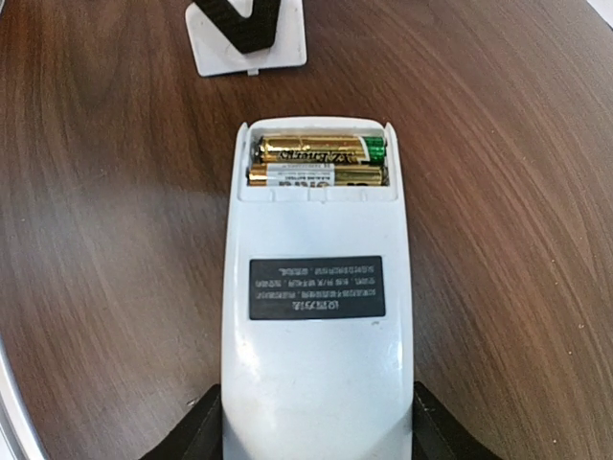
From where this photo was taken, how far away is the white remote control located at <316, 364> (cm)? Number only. 8.0
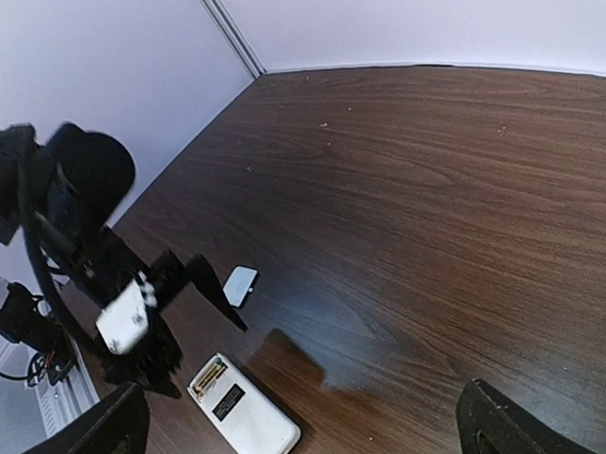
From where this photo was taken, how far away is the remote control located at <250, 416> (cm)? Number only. 29.4
